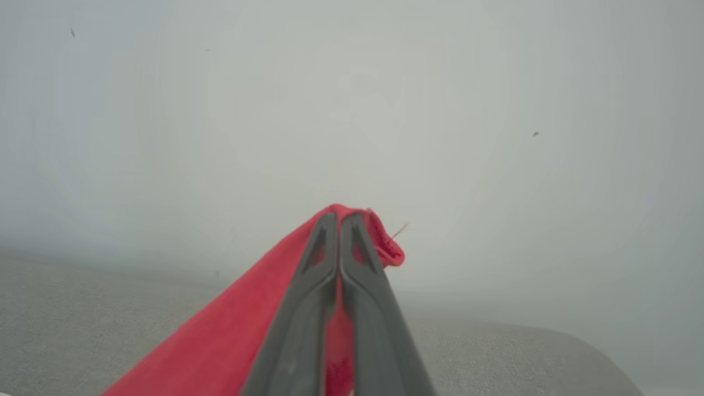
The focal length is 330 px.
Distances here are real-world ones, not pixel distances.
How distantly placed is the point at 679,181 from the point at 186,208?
0.685m

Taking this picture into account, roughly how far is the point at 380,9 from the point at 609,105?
0.301 meters

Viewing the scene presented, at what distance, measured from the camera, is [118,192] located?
468 millimetres

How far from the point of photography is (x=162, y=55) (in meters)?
0.399

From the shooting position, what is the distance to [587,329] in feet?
1.745

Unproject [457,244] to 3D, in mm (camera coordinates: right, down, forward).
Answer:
(155, 68, 482)

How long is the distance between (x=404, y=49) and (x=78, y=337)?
1.455 ft

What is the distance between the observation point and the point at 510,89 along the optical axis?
1.316ft

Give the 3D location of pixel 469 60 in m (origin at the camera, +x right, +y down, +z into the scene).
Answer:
(0.136, -0.159, 0.391)

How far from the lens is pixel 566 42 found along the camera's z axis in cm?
37.9

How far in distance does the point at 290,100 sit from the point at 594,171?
40.6 centimetres

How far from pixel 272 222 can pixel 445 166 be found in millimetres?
253

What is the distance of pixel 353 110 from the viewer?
416 millimetres

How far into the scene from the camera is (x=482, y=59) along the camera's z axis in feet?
1.280

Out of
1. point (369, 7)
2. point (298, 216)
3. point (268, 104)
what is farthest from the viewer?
point (298, 216)

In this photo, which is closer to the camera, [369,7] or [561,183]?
[369,7]

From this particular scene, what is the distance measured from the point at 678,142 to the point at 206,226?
64.8 centimetres

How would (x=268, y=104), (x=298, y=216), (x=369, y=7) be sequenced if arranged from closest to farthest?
(x=369, y=7)
(x=268, y=104)
(x=298, y=216)

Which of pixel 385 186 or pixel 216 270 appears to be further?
pixel 216 270

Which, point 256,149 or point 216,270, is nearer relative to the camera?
point 256,149

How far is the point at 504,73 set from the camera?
394mm

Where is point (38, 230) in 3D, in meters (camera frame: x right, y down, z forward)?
(-0.487, 0.050, 0.496)

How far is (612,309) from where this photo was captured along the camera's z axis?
0.515 metres
